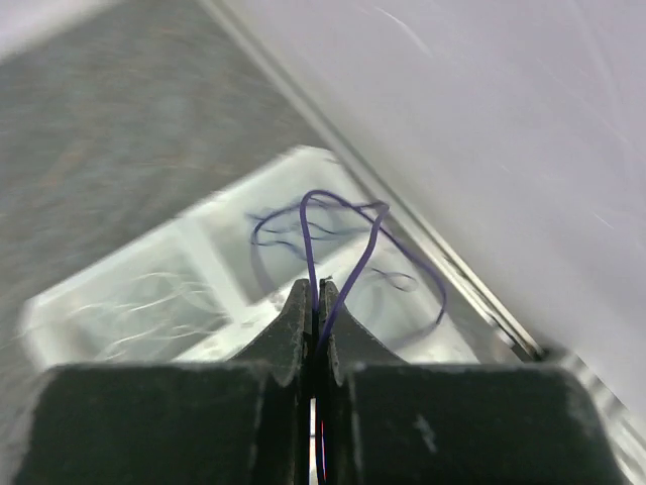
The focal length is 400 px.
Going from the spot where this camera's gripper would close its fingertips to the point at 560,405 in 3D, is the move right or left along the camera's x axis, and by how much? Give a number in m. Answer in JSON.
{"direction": "right", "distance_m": 0.022}

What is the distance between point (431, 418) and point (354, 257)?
34.7 centimetres

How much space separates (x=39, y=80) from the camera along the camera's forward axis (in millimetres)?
465

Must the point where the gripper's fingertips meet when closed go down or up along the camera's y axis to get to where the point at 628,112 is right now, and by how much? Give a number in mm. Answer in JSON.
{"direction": "up", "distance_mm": 100}

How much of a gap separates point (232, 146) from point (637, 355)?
18.99 inches

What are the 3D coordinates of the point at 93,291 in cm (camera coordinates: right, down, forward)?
(-21.6, 4.6, 37.1)

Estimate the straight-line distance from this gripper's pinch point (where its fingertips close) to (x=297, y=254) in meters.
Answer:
0.300

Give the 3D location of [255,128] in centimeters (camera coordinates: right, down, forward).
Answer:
(-8.0, -14.0, 48.4)

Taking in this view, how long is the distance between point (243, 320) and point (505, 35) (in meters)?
0.302

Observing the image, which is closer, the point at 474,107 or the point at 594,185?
the point at 594,185

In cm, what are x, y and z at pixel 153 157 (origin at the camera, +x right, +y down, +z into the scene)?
(-19.6, -10.0, 45.9)

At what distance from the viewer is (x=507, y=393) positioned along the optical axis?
0.108 feet

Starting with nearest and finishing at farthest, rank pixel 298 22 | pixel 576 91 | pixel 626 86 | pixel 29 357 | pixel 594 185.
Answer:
pixel 626 86 → pixel 576 91 → pixel 594 185 → pixel 29 357 → pixel 298 22

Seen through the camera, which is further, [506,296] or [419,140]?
[506,296]

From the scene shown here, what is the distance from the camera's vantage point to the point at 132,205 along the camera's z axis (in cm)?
44.3

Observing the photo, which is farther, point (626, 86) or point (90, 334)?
point (90, 334)

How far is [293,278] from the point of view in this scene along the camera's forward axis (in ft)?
1.449

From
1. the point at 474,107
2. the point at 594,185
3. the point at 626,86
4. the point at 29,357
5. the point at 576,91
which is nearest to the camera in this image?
the point at 626,86

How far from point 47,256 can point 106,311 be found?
91mm

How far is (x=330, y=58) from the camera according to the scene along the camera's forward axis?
46.4 centimetres

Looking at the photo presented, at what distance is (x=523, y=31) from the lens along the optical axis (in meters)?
0.263

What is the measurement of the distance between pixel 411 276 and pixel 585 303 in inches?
6.81

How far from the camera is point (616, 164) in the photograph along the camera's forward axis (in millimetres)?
271

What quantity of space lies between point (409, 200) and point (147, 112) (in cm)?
34.6

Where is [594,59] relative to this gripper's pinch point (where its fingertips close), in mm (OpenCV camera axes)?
(170, -131, 90)

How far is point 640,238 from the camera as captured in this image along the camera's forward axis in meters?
0.295

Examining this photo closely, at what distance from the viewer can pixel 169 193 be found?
1.480 ft
